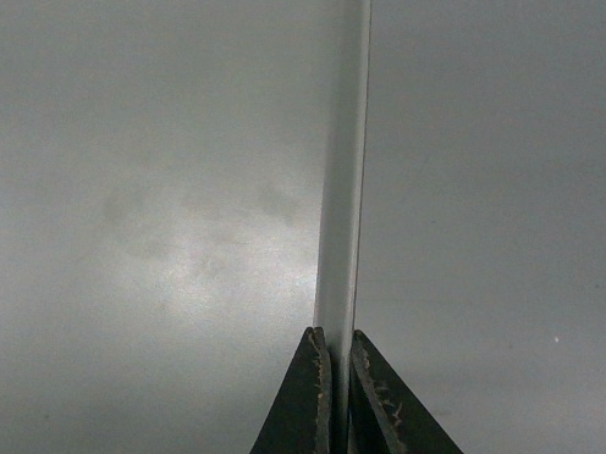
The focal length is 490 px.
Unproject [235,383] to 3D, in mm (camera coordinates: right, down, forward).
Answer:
(-14, 34, 104)

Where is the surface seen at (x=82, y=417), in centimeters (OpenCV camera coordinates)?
(-4.9, 4.3, 10.7)

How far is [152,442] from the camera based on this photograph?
4.02 inches

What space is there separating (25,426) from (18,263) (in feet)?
0.13

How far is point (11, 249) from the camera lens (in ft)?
0.41

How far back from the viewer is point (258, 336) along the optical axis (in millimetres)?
107

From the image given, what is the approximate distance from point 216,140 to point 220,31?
3.7 centimetres

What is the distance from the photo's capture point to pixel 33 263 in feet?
0.40

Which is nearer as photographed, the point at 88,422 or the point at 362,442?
the point at 362,442

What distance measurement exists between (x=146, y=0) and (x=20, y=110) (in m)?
0.05

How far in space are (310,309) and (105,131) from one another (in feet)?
0.25

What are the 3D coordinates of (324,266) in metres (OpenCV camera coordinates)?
(0.005, 0.009, 0.109)

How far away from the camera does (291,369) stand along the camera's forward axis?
0.08 m

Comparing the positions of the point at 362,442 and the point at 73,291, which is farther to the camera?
the point at 73,291

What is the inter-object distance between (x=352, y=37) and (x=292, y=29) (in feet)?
0.06

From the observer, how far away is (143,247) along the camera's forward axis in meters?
0.12

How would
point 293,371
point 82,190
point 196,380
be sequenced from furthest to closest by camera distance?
point 82,190, point 196,380, point 293,371

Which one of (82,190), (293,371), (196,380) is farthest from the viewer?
(82,190)

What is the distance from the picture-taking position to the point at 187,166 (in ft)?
0.41

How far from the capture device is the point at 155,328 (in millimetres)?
111

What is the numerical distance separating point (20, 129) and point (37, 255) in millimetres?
42

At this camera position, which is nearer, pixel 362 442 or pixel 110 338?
pixel 362 442

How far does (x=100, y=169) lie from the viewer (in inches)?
5.13
